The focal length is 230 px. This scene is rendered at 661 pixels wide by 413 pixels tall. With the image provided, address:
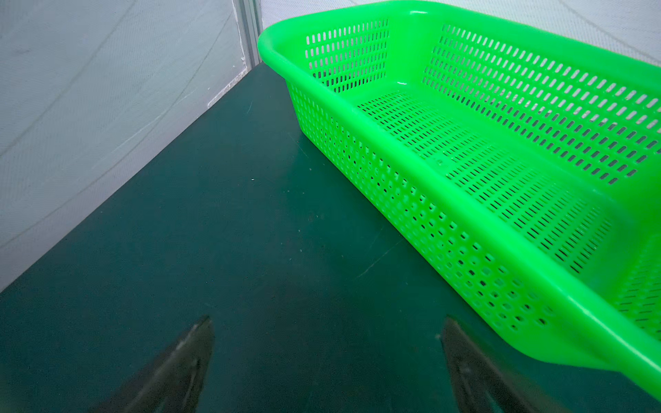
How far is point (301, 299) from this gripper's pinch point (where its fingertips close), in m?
0.077

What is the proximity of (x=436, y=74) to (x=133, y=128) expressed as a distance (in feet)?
1.289

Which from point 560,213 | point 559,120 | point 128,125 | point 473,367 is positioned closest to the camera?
point 473,367

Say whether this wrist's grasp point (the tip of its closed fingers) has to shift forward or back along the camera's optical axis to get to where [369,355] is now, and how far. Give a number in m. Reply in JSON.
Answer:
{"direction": "forward", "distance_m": 0.052}

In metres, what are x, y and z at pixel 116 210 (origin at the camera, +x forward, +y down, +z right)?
(0.220, 0.009, -0.201)

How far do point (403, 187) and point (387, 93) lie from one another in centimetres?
23.0

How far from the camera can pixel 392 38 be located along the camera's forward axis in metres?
0.308

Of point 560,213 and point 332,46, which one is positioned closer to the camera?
point 560,213

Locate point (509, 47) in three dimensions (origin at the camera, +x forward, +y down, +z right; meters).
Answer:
(0.241, -0.150, 0.191)

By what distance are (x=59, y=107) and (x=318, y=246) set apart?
267 millimetres

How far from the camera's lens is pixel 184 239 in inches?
7.88

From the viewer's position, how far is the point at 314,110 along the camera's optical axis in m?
0.216

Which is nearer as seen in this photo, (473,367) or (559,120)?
(473,367)

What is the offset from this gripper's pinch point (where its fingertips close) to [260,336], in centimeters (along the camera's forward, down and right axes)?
(6.0, 3.3, -4.3)

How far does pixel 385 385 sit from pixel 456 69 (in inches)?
12.84

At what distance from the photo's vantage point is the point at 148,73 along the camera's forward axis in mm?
281

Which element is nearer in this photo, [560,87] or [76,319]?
[76,319]

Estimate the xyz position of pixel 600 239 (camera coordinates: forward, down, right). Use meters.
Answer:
(0.192, 0.030, 0.227)

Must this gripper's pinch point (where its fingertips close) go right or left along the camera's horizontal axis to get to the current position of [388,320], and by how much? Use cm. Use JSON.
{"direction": "right", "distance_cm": 4.2}

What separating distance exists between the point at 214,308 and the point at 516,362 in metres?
0.200

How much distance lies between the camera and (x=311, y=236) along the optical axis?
0.200 m

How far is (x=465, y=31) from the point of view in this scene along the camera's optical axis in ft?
0.879

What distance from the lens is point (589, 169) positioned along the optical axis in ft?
0.727

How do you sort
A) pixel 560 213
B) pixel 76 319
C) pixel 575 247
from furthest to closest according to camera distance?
pixel 560 213
pixel 575 247
pixel 76 319

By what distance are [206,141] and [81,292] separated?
0.175 m

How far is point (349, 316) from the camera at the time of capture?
16.0 centimetres

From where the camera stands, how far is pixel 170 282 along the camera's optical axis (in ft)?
0.581
